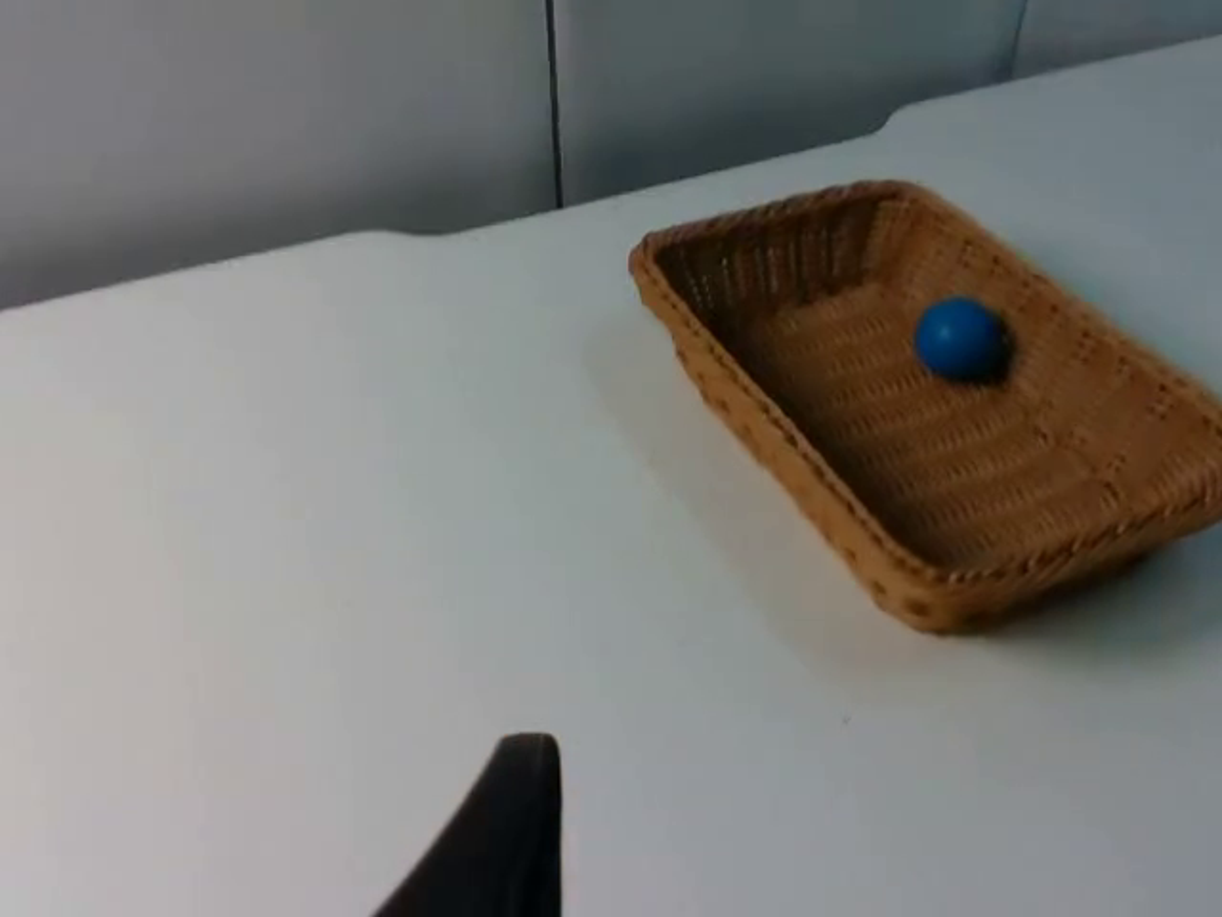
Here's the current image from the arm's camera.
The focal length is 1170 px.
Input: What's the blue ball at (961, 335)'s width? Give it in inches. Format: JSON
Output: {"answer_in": 1.9}
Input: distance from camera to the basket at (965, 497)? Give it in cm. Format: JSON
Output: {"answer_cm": 58.1}
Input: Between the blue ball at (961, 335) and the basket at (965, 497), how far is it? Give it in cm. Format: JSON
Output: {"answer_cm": 9.9}
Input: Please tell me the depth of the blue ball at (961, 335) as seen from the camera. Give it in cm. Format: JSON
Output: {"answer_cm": 62.9}
